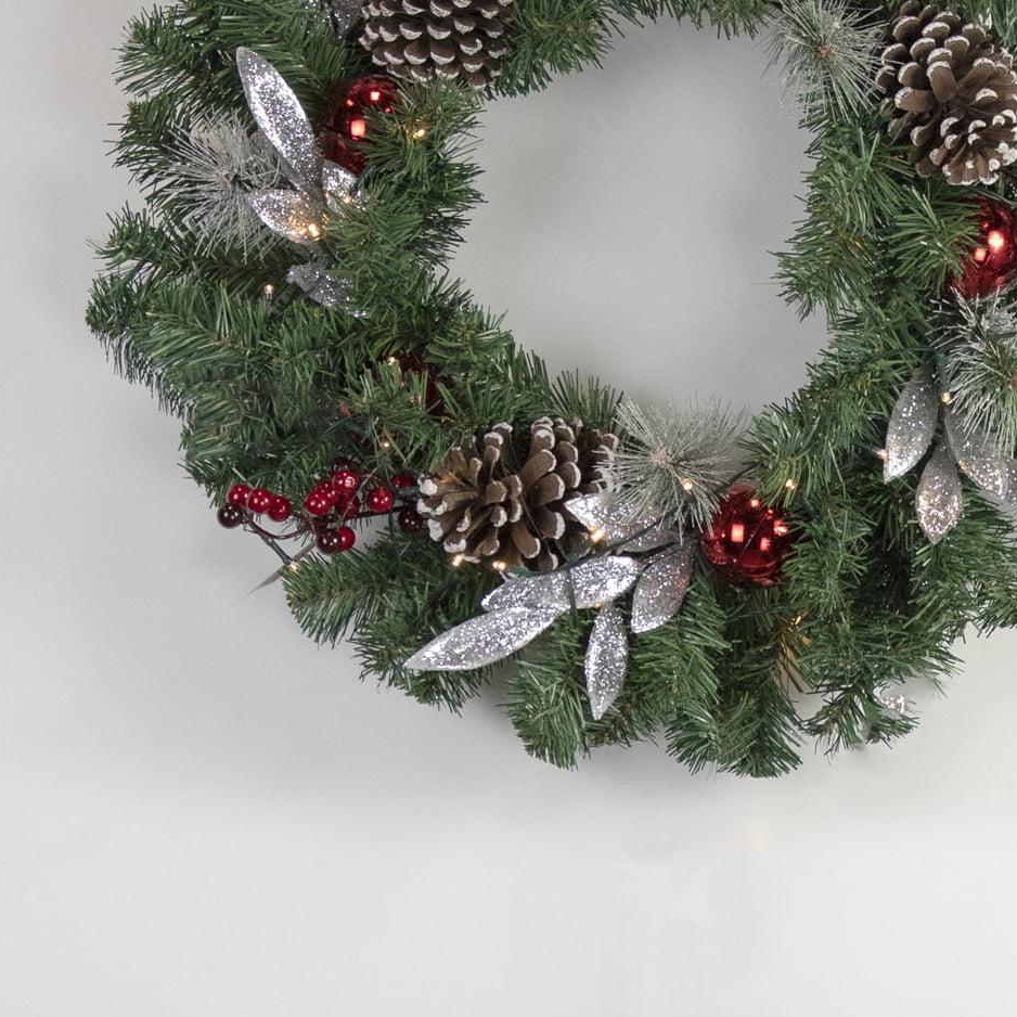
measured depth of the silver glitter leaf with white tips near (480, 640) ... 1.49 meters
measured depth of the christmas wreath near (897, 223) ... 1.49 meters
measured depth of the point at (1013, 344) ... 1.49 meters
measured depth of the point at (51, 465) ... 1.62 meters
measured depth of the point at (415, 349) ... 1.52 meters
